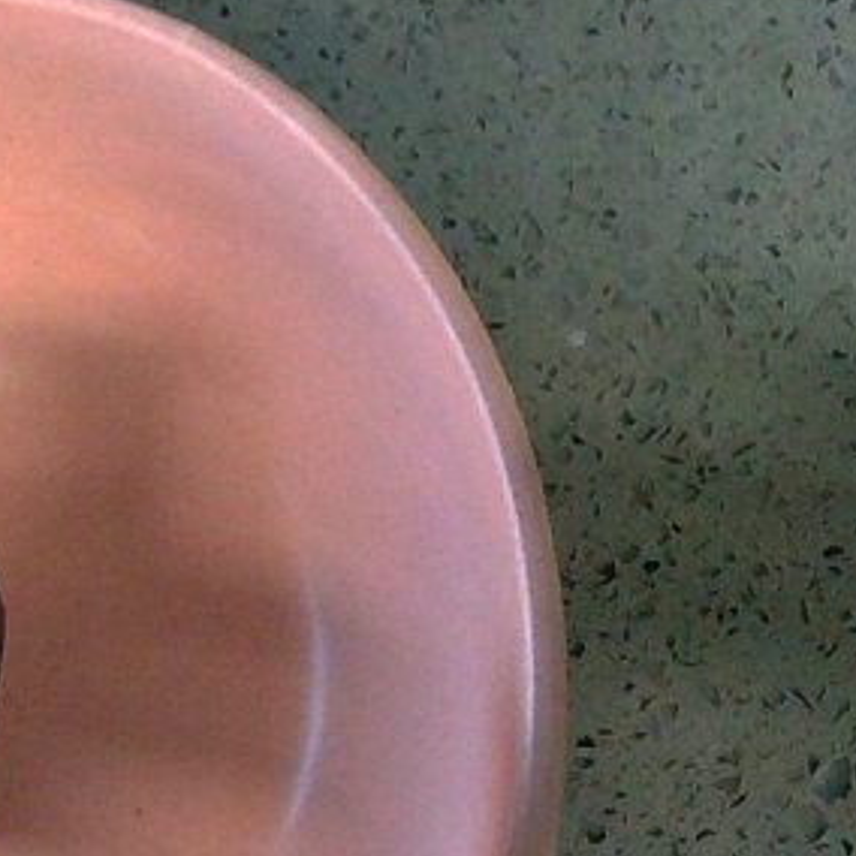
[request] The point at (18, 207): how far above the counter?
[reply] 2.6 cm
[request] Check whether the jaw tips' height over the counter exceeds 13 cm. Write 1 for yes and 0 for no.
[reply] 0
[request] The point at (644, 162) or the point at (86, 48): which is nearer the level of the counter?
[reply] the point at (644, 162)
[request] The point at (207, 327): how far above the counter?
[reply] 1.8 cm
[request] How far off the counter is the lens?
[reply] 15.6 cm
